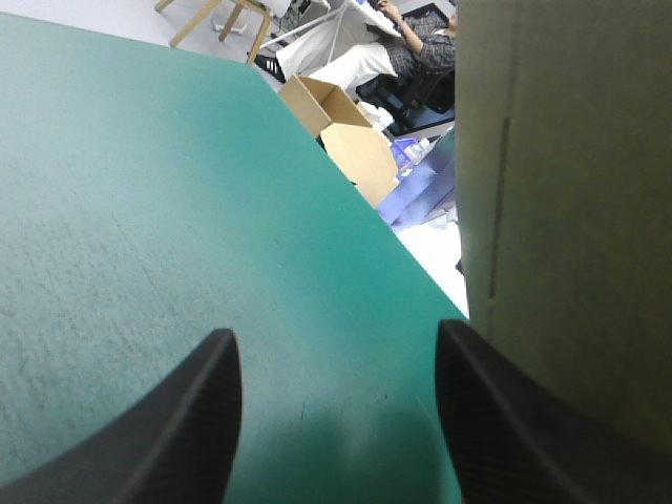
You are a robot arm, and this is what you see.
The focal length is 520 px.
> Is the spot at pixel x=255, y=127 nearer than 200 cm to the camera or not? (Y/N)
Y
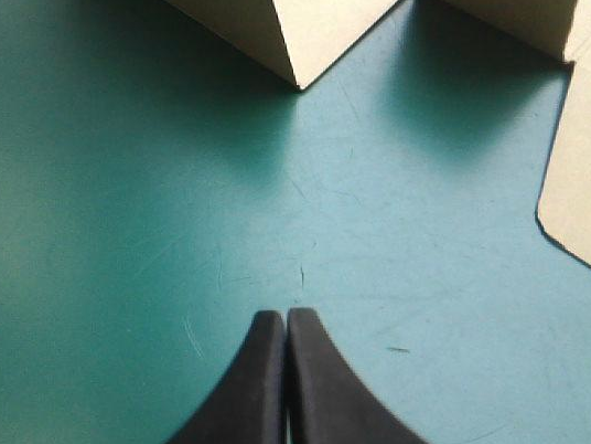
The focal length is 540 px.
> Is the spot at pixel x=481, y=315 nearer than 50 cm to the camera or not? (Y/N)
Y
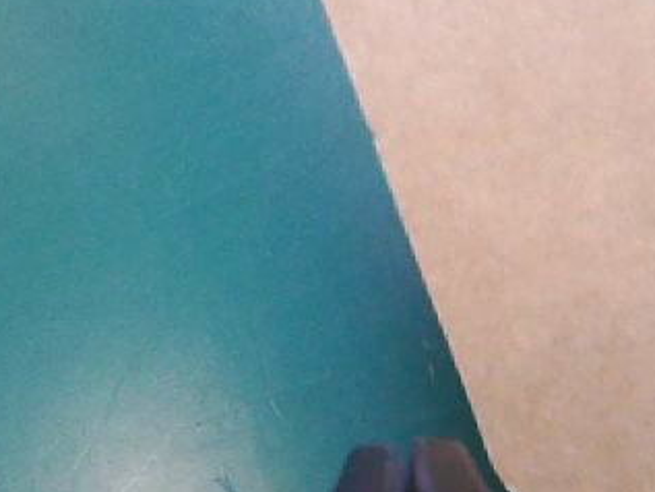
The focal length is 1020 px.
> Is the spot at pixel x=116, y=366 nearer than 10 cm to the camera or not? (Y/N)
N
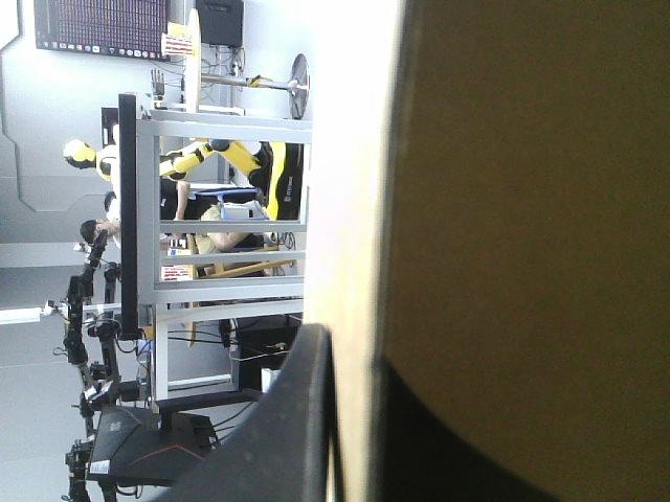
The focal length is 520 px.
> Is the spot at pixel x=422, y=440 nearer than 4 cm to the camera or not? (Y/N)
N
